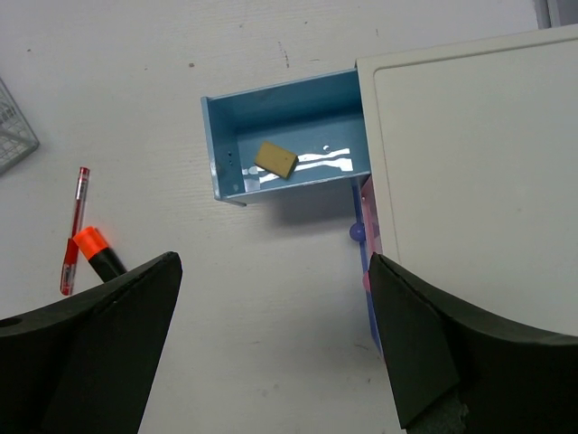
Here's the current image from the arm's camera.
The depth of the white drawer box at x=470, y=163 is 22.6 cm.
Relative to the camera, the orange-capped marker at x=95, y=253 sits at a depth of 39.5 cm.
The range from the camera to the red pen at x=74, y=231 is 41.3 cm.
Going straight from the point at x=97, y=23 to the white drawer box at x=470, y=163 covers 44.9 cm.
A straight line from the tan eraser at x=275, y=159 to the orange-capped marker at x=95, y=253 would be 24.4 cm long.
Out of the point at x=335, y=28 and the tan eraser at x=275, y=159, closest to the camera is the tan eraser at x=275, y=159.
Going straight from the point at x=480, y=133 to the red pen at x=74, y=231 covers 42.6 cm.
The real-world distance between the open blue drawer at x=237, y=127 and the point at x=335, y=28 is approximately 19.2 cm.
